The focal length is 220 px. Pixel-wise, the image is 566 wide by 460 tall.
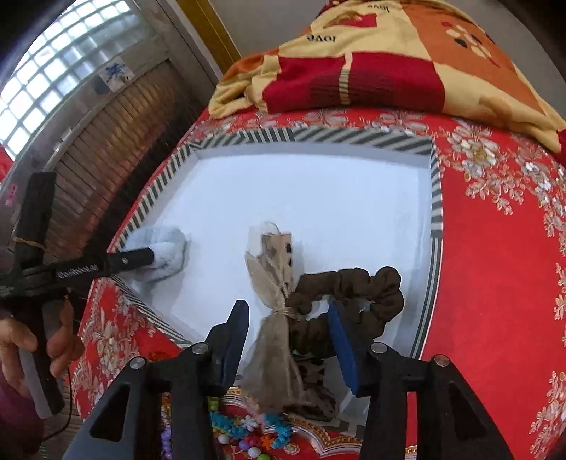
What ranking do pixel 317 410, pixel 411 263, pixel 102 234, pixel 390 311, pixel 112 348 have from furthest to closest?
1. pixel 102 234
2. pixel 112 348
3. pixel 411 263
4. pixel 390 311
5. pixel 317 410

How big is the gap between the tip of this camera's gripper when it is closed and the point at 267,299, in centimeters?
1.5

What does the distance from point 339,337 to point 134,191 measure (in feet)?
1.852

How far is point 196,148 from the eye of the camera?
0.953ft

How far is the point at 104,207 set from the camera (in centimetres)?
37.5

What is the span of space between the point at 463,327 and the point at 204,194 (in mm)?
301

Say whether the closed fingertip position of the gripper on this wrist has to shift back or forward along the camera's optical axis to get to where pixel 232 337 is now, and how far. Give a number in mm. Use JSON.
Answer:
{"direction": "back", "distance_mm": 44}

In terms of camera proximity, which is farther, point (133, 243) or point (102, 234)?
point (102, 234)

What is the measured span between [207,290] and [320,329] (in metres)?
0.116

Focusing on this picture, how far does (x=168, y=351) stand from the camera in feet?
0.575

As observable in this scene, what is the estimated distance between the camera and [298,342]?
115mm

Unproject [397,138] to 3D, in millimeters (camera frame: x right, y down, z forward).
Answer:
(104, -103, 163)

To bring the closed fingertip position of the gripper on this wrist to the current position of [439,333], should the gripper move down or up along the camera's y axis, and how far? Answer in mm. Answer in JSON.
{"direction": "down", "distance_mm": 20}

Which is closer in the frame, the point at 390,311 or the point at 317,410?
the point at 317,410

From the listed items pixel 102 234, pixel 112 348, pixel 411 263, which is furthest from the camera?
pixel 102 234

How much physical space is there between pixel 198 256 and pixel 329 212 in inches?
5.34

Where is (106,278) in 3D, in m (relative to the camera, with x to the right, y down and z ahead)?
(-0.302, 0.047, 0.277)

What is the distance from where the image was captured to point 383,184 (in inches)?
7.07

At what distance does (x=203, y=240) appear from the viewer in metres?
0.221

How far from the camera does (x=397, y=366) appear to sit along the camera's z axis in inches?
2.47

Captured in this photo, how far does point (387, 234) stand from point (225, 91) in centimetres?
42.5

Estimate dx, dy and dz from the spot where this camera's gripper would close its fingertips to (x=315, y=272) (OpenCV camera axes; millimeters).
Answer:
(22, -20, 35)

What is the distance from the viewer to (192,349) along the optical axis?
0.241 ft

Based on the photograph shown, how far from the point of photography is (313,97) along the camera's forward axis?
0.256m

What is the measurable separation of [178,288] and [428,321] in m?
0.214

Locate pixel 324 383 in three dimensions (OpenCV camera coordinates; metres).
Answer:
(0.026, 0.089, 0.125)

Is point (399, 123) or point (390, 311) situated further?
point (399, 123)
